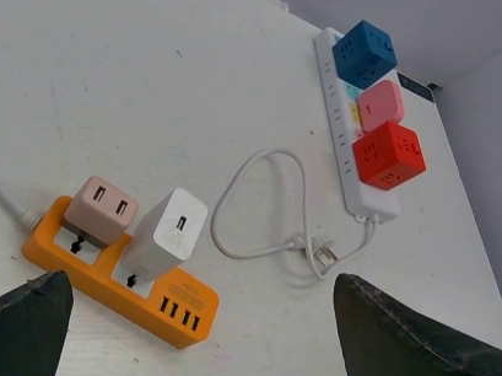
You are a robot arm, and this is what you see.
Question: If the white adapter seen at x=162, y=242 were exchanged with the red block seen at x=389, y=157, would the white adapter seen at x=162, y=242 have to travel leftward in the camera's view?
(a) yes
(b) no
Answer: b

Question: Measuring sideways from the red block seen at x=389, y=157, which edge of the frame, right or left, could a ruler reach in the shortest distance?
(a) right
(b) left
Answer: a

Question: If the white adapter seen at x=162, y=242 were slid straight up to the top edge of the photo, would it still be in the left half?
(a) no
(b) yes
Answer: b

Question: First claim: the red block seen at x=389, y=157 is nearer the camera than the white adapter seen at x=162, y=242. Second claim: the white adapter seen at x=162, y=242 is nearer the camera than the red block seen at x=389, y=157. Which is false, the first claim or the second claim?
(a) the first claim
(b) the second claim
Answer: a

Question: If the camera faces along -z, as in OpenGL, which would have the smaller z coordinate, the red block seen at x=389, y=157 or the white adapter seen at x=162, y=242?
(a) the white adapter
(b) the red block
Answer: b

